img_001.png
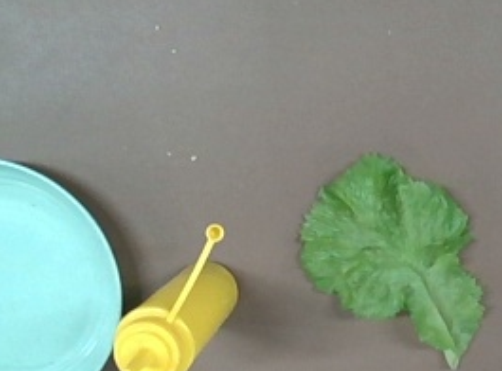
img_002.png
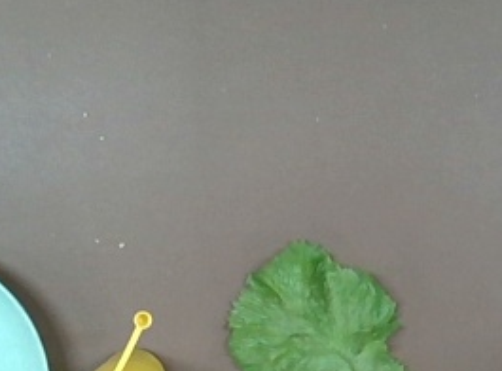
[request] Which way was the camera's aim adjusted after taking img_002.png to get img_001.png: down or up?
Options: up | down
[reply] down
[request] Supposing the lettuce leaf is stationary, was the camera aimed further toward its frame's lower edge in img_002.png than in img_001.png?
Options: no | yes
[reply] no
